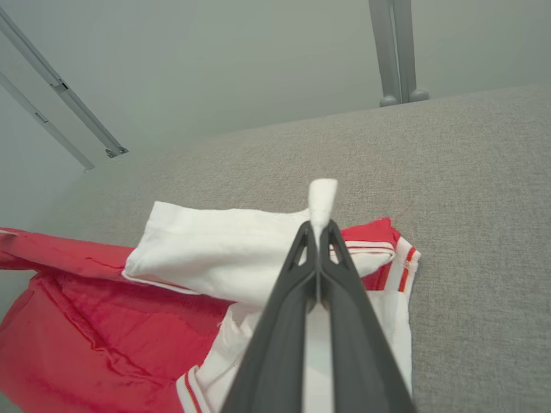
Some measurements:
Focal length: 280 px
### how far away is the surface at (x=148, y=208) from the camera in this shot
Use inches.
15.2 in.

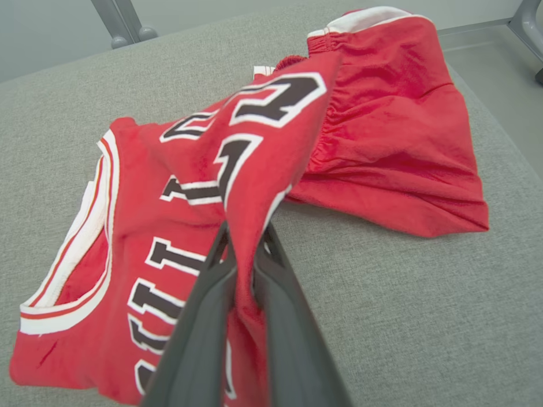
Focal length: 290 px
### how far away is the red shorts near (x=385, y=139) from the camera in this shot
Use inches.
8.1 in.

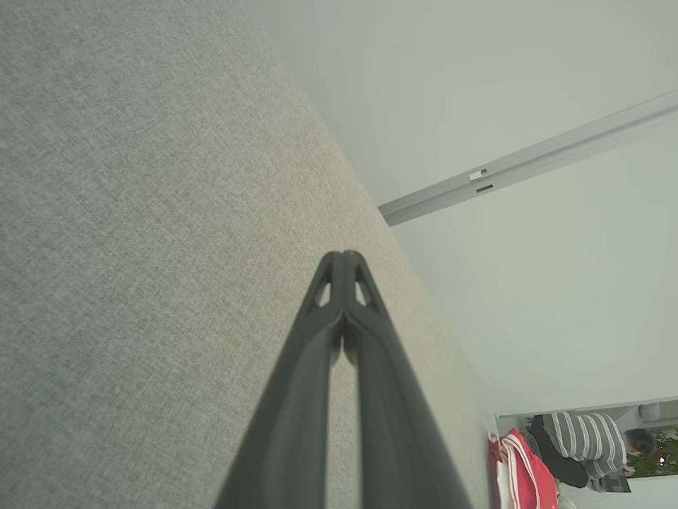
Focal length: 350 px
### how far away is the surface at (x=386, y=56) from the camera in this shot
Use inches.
24.1 in.

